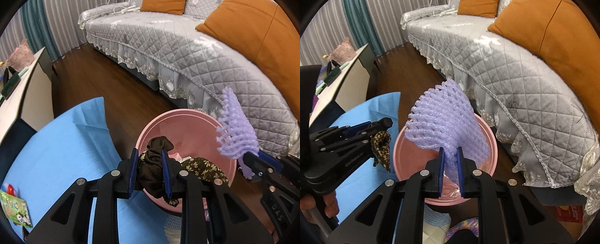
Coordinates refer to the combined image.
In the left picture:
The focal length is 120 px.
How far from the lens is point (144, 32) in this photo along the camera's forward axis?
373mm

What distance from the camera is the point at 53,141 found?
207 mm

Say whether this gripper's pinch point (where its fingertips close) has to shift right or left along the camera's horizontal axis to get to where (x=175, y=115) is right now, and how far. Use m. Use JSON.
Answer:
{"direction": "right", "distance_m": 0.067}

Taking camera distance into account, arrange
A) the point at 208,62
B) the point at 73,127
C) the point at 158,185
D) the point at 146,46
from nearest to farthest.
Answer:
the point at 158,185
the point at 73,127
the point at 208,62
the point at 146,46

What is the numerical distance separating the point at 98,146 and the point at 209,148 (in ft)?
1.058

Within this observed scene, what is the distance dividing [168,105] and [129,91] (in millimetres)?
265

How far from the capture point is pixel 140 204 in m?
0.188

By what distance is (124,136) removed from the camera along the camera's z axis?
0.563 m

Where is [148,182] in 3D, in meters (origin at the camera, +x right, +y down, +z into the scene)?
(-0.001, 0.057, 0.100)

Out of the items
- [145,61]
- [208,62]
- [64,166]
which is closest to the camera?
[64,166]

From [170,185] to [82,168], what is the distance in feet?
0.638

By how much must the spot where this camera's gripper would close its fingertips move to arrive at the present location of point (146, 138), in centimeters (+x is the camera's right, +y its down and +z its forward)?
(-0.9, 0.4, 13.9)

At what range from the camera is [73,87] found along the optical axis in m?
0.783

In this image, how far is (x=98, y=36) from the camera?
0.728 m

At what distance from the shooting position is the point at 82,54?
1.145m

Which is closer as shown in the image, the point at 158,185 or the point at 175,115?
the point at 158,185

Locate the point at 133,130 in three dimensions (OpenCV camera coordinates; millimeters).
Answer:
(-85, 39, 582)

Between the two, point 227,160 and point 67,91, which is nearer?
point 227,160

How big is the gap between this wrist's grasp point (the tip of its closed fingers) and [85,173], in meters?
0.147

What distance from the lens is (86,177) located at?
0.580 ft

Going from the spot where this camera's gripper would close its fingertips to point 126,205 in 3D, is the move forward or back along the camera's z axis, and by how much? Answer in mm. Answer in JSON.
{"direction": "forward", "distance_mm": 28}

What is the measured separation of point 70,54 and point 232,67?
2013mm

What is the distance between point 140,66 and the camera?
1.795 ft

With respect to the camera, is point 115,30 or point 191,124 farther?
point 115,30

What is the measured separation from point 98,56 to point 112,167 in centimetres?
124.4

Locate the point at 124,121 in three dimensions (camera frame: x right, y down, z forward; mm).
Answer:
(-137, -7, 608)

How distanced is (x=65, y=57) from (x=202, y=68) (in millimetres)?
1899
